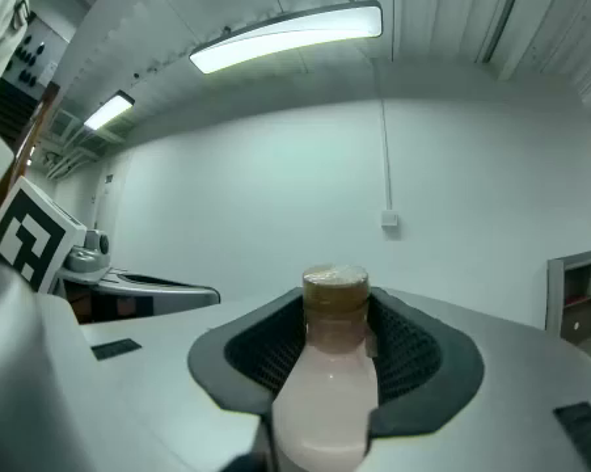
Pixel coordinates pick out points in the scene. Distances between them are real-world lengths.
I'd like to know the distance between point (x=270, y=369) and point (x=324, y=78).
180.5 cm.
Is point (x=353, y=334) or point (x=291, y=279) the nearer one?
Point (x=353, y=334).
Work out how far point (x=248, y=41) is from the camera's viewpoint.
82.7 cm.
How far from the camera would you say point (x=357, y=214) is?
111.3 cm.
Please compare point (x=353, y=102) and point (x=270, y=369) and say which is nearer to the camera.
Point (x=270, y=369).
